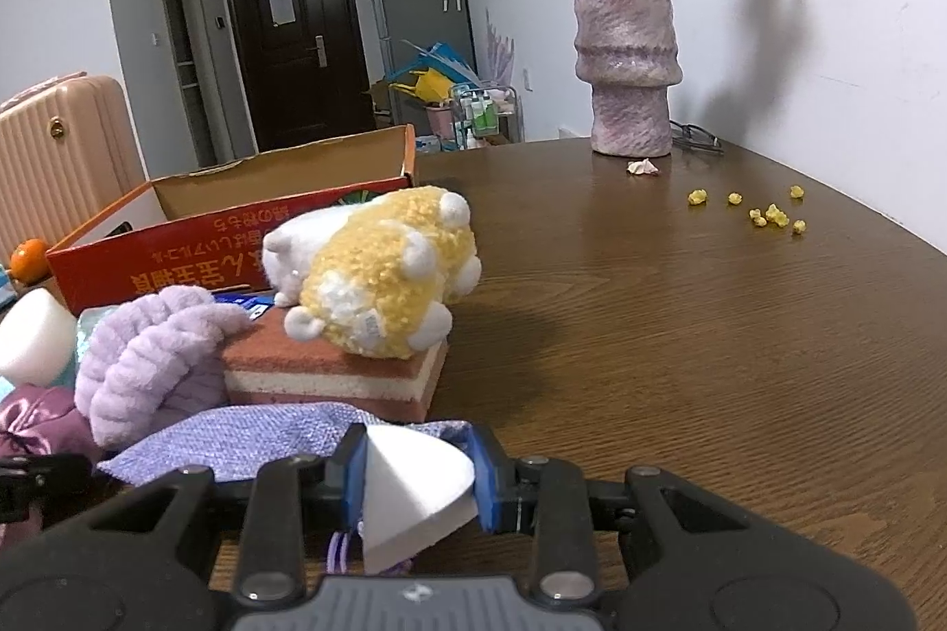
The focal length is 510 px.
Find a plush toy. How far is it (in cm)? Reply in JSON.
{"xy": [381, 277], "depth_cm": 18.7}
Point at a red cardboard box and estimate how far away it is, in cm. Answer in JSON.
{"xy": [198, 228], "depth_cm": 35.2}
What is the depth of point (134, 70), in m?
2.406
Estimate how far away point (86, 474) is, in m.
0.198
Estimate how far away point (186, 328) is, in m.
0.224
